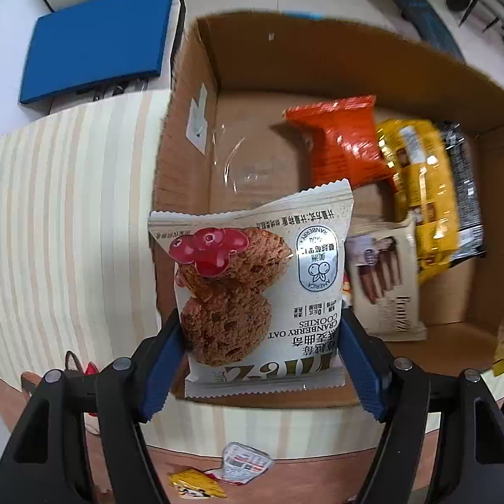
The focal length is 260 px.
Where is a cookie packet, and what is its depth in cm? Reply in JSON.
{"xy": [257, 277], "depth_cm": 8.4}
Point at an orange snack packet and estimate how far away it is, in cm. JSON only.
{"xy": [346, 151], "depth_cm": 17.8}
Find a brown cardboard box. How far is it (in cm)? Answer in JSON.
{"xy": [255, 62], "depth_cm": 17.2}
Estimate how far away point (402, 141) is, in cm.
18.7
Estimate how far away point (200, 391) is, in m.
0.10
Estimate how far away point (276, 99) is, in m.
0.22
